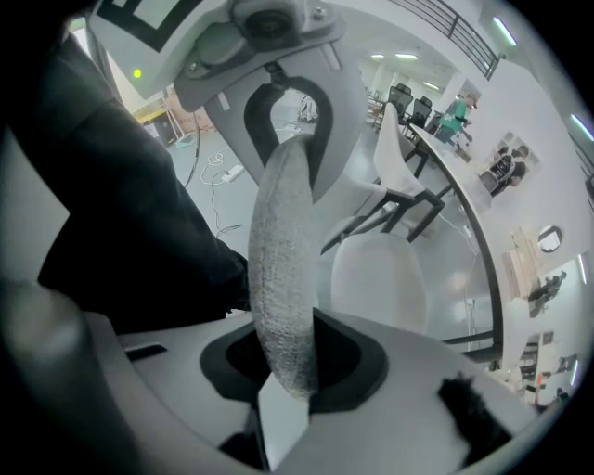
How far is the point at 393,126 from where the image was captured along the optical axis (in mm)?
370

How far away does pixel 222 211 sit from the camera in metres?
0.97

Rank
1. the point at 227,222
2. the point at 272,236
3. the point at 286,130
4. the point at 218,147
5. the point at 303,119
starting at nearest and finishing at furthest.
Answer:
the point at 272,236 → the point at 227,222 → the point at 218,147 → the point at 286,130 → the point at 303,119

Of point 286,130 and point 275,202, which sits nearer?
point 275,202

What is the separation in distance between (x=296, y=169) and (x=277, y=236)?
0.05 meters

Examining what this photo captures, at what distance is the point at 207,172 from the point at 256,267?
1.54m

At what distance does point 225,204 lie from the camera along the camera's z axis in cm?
100.4

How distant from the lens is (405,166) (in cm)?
40.7

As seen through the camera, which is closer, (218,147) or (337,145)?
(337,145)

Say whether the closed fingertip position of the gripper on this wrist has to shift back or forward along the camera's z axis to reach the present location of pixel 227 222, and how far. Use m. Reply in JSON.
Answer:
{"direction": "forward", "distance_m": 0.841}

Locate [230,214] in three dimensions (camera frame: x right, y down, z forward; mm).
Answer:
(-514, -182, 973)

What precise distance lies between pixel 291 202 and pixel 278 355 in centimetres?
8.8

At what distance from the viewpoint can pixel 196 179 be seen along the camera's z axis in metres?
1.09

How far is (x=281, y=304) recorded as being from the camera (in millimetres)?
66

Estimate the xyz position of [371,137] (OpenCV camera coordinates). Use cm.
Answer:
(133.8, -187.4, 206.7)

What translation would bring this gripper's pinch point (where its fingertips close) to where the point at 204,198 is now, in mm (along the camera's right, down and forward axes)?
(-781, -387, 900)

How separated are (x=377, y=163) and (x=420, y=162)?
410 mm

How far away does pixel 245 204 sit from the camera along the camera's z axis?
3.361 ft

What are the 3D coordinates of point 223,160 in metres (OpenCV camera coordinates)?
(-0.793, -0.826, 1.233)

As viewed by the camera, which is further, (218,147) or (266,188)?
(218,147)

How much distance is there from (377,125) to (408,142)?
2867mm

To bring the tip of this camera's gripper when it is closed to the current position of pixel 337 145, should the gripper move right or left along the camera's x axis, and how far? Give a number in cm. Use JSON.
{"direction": "right", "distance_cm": 3.1}

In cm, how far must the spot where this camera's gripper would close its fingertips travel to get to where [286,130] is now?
223.5

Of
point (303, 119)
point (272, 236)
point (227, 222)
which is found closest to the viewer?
point (272, 236)

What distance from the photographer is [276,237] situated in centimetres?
7.4

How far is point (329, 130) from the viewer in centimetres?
7.2

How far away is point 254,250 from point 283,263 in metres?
0.02
